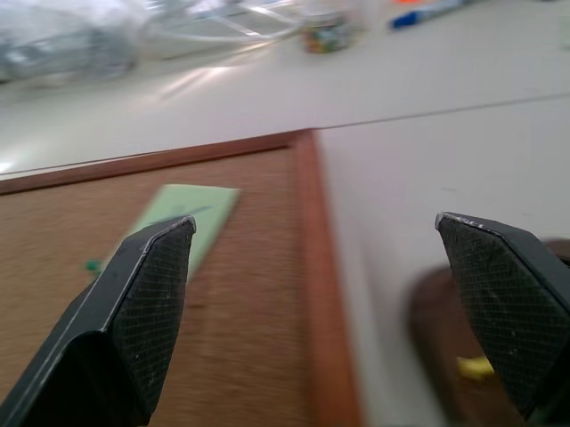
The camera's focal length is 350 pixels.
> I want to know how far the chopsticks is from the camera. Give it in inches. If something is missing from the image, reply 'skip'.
skip
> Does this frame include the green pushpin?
yep
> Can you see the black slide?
nope
